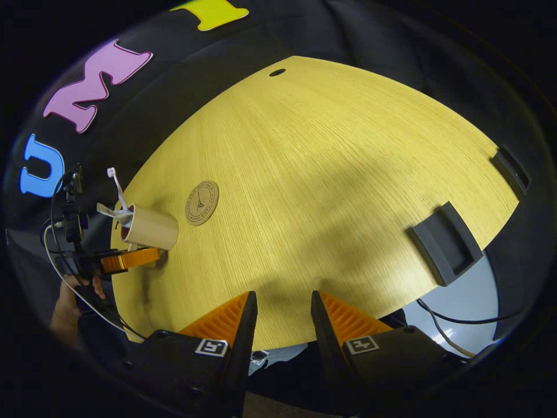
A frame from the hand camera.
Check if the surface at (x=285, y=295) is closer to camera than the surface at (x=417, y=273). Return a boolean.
false

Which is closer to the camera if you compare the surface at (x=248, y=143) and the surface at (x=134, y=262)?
surface at (x=134, y=262)

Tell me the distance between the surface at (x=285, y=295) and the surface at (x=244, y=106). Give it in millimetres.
510

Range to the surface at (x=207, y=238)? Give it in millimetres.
306

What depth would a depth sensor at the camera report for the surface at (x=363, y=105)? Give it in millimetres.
251

